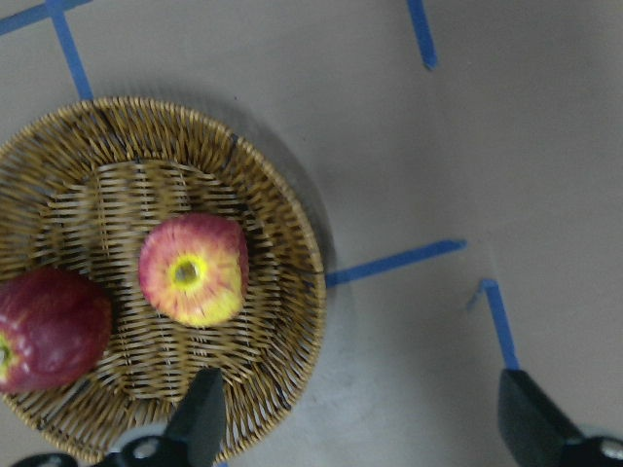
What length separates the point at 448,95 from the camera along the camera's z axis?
31.1 centimetres

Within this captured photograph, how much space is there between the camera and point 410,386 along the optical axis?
1.147 feet

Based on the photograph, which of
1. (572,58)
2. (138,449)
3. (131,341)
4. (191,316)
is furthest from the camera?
(131,341)

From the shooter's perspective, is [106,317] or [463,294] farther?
[463,294]

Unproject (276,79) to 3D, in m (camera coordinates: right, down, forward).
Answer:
(-0.030, -0.106, 0.313)

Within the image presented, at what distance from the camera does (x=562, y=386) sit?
34.5 cm

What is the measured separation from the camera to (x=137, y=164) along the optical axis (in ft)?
1.04

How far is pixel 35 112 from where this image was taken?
32.4 centimetres

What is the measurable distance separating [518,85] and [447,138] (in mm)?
59

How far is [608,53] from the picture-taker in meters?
0.30

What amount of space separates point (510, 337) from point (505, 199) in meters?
0.10

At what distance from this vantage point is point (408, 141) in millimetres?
317

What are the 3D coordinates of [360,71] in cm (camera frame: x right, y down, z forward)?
(2.8, -11.0, 31.0)

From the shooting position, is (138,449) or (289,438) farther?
(289,438)

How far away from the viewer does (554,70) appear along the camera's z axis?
0.31 meters

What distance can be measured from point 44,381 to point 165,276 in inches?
3.96

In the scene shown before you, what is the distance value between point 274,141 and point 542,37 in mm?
193

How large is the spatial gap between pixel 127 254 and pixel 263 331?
0.11 meters

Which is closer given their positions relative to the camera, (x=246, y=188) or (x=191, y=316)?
(x=191, y=316)

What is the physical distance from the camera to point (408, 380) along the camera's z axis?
0.35m

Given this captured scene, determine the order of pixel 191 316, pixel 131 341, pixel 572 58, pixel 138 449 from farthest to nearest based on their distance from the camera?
pixel 131 341, pixel 572 58, pixel 191 316, pixel 138 449

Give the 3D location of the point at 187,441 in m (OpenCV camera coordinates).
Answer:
(-0.030, 0.047, 0.103)

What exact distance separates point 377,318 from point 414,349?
3.8cm
